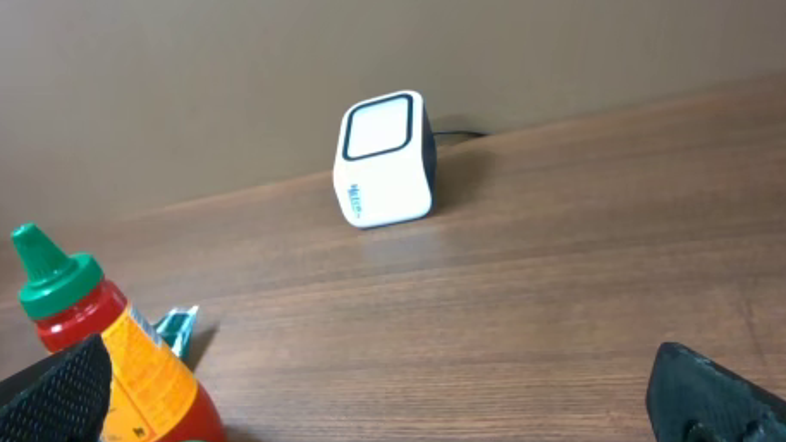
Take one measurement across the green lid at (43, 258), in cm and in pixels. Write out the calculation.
Real size ~ 4.6 cm
Endpoints: (24, 226), (71, 304)
Size in pixels = sqrt((71 - 24)**2 + (304 - 226)**2) = 91 px
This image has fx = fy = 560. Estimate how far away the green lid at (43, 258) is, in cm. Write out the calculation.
Depth = focal length * real size / size in pixels = 560 * 4.6 / 91 = 28.3 cm
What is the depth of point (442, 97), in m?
0.627
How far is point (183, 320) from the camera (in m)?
0.465
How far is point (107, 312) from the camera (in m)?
0.292
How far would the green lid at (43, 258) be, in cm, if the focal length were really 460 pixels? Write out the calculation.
Depth = focal length * real size / size in pixels = 460 * 4.6 / 91 = 23.3 cm
